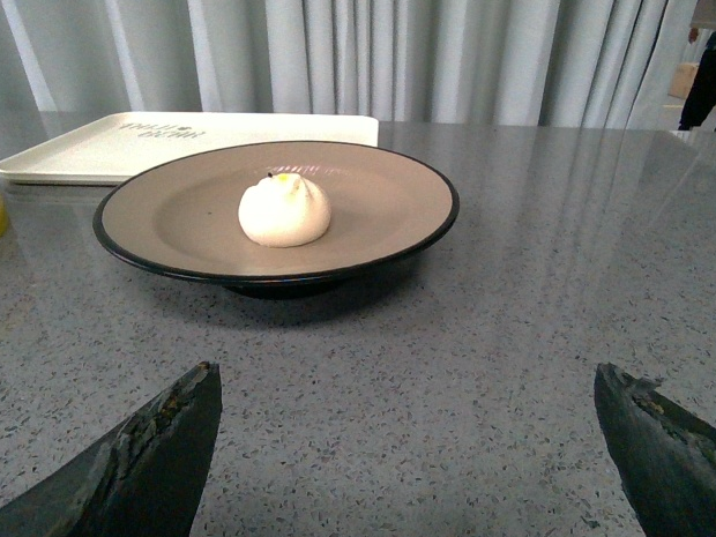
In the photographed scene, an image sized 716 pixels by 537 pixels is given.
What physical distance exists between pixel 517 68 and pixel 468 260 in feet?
1.524

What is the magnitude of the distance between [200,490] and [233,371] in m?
0.135

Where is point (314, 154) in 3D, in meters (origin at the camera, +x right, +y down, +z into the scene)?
(-0.036, -0.095, 0.384)

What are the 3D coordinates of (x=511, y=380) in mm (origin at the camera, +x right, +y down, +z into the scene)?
(74, 54, 220)

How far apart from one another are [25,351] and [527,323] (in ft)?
0.885

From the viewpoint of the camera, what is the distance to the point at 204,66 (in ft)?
2.224

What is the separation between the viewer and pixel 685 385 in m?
0.219

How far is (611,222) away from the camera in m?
0.384

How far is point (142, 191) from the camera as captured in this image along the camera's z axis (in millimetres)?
312

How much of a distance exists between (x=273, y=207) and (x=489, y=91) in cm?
54.7

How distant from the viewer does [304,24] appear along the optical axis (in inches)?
25.77

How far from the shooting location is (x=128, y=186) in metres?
0.310

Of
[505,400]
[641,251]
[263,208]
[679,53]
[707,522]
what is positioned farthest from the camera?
[679,53]

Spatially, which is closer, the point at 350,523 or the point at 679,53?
the point at 350,523

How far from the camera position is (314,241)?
0.993 feet

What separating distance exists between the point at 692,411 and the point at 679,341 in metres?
0.055

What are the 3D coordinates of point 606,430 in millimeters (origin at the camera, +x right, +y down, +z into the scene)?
(52, 34, 94)

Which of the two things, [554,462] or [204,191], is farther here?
[204,191]

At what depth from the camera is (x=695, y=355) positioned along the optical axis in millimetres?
238

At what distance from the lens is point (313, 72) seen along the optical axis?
67.8 cm

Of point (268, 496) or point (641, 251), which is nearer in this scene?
point (268, 496)

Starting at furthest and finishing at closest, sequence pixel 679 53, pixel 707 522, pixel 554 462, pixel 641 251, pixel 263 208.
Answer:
pixel 679 53 → pixel 641 251 → pixel 263 208 → pixel 554 462 → pixel 707 522

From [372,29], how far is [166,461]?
0.674m
